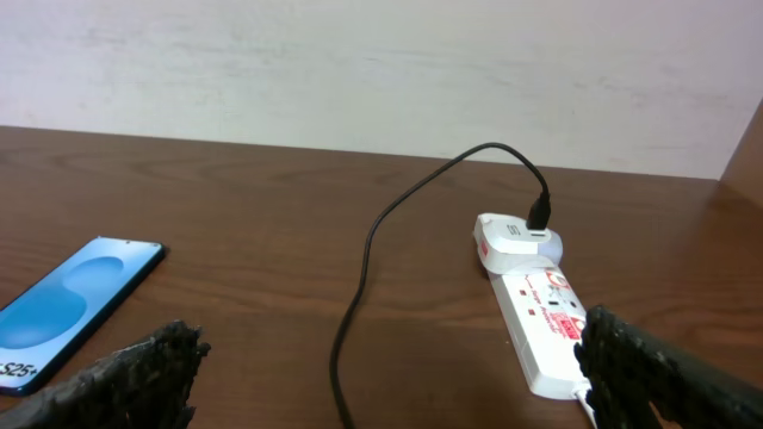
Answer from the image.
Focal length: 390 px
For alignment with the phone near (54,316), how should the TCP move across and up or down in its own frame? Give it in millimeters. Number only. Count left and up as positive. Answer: [240, -116]
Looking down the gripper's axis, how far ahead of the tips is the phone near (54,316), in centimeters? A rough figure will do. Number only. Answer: 15
